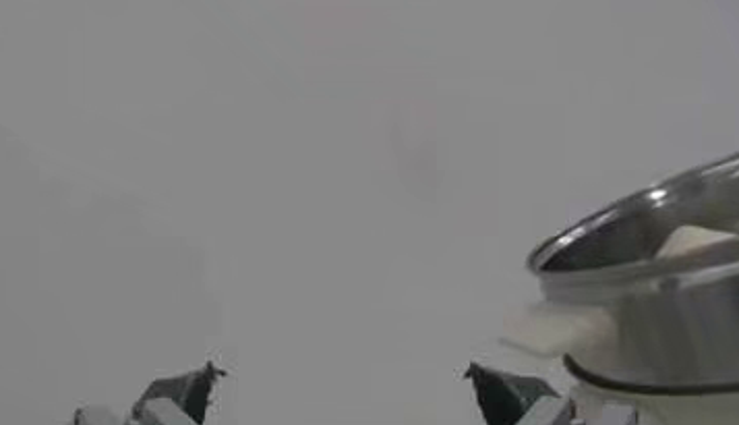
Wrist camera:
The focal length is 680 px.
The surface at column 721, row 154 is more remote from the camera than the surface at column 702, row 403 by 47.5 centimetres.
The direct distance between the surface at column 30, row 123 and the surface at column 634, row 102 works out to 63.0 centimetres.
Relative to the camera, the surface at column 723, row 227 sits at a depth of 52.2 centimetres.
From the look of it, the surface at column 634, row 102 is 78.2 centimetres from the camera.
The camera is separated from the surface at column 30, row 123 by 59.7 centimetres.
The distance from the surface at column 640, row 127 to the surface at column 702, row 403 is 50.3 centimetres.
The distance from the camera to the surface at column 249, row 372 is 64.5 centimetres.
